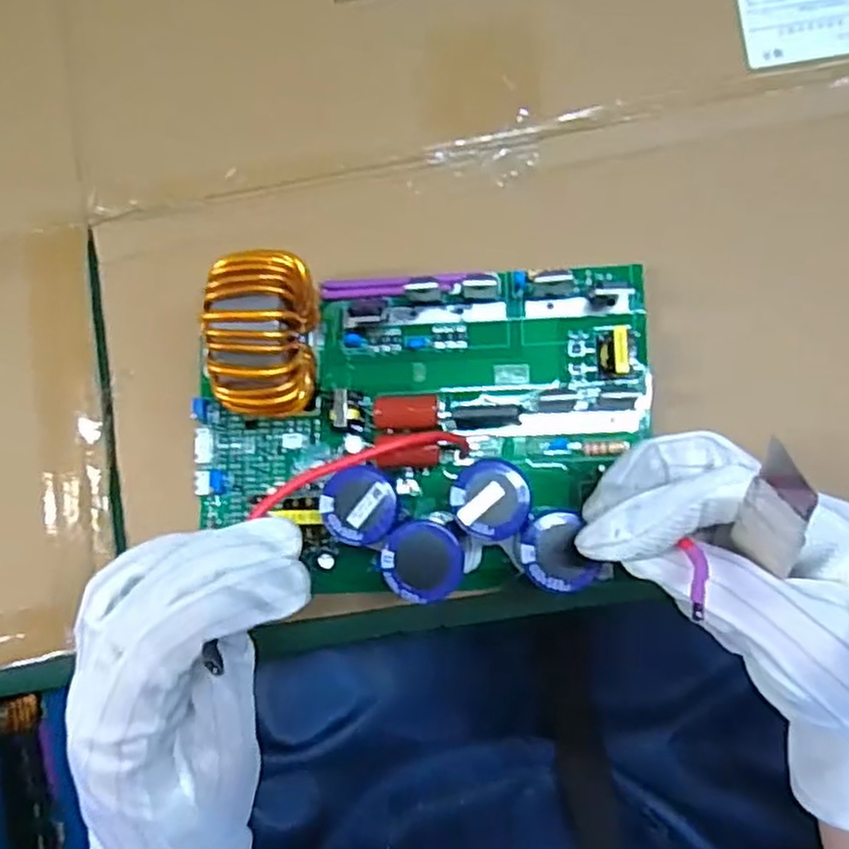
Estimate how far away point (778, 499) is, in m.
0.214
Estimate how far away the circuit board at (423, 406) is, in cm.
30.1
